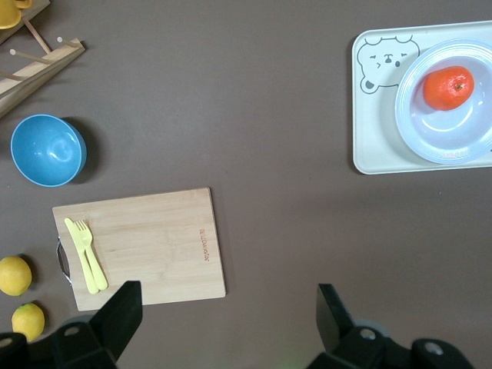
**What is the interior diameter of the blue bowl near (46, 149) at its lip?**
approx. 0.125 meters

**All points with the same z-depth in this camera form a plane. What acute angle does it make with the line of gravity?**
approx. 80°

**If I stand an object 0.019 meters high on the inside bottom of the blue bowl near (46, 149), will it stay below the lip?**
yes

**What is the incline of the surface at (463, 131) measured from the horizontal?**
approx. 1°

